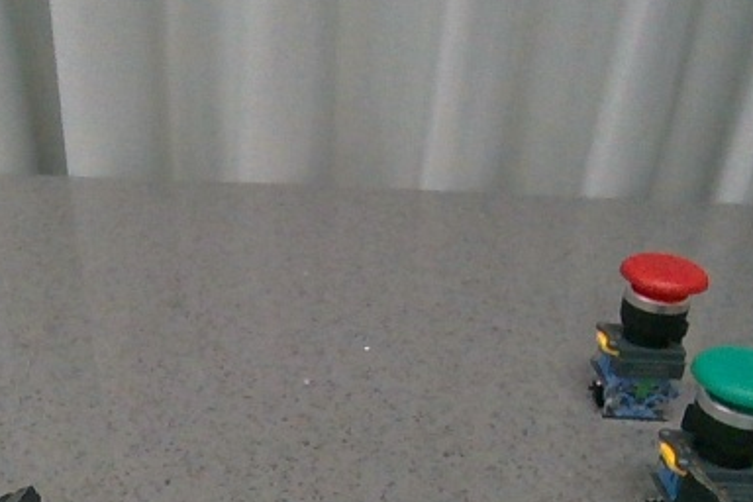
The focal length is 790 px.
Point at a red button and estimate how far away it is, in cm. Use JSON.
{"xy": [661, 277], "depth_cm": 35.4}
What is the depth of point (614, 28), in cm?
62.2
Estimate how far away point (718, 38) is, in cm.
63.5
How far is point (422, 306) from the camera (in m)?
0.489
